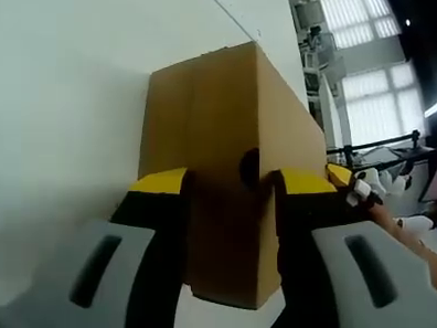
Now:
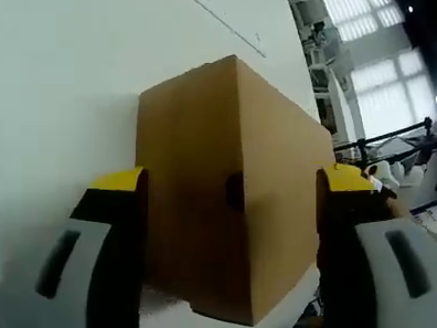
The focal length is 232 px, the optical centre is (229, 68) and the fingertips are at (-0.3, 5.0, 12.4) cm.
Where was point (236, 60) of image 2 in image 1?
[256, 46]
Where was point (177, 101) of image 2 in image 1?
[192, 82]
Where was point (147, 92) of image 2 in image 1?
[159, 72]
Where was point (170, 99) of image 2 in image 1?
[185, 81]
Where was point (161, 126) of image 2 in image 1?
[175, 108]
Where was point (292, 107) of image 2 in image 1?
[297, 101]
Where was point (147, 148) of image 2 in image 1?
[157, 131]
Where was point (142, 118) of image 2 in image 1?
[153, 99]
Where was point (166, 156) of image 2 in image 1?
[177, 138]
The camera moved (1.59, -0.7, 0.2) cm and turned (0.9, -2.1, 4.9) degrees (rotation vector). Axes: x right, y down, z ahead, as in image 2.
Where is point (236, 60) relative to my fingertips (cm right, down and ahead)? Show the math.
In image 1: (256, 46)
Lens distortion: small
Corrected for the turn = (256, 46) rotated by (-0.9, 2.1, -4.9) degrees = (263, 47)
Shift in x = 263 - 236 = 27 px
Pixels from centre = 263 - 229 = 34 px
Depth = (focal length * move right - pixels from centre * move ahead) / shift = (232 * 1.59 - 34 * 0.2) / 27 = (368.88 - 6.8) / 27 = 362.08 / 27 = 13.4 cm
Right of the camera = (x - centre x) * depth / focal length = (236 - 229) * 13.4 / 232 = 0.4 cm
Down from the camera = (y - centre y) * depth / focal length = (60 - 68) * 13.4 / 232 = -0.5 cm
From the fingertips = (right, down, depth) - fingertips = (0.4, -0.5, 13.4) - (-0.3, 5.0, 12.4) = (0.7, -5.5, 1.0) cm
Would the fingertips close on that exact spot? no
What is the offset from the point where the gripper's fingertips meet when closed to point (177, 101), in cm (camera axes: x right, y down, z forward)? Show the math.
In image 1: (192, 82)
Lens distortion: small
Corrected for the turn = (192, 82) rotated by (-0.9, 2.1, -4.9) degrees = (202, 88)
Shift in x = 202 - 177 = 25 px
Pixels from centre = 202 - 229 = -27 px
Depth = (focal length * move right - pixels from centre * move ahead) / shift = (232 * 1.59 - (-27) * 0.2) / 25 = (368.88 - (-5.4)) / 25 = 374.28 / 25 = 15.0 cm
Right of the camera = (x - centre x) * depth / focal length = (177 - 229) * 15.0 / 232 = -3.4 cm
Down from the camera = (y - centre y) * depth / focal length = (101 - 68) * 15.0 / 232 = 2.1 cm
From the fingertips = (right, down, depth) - fingertips = (-3.4, 2.1, 15.0) - (-0.3, 5.0, 12.4) = (-3.1, -2.9, 2.6) cm
Would the fingertips close on that exact spot? no
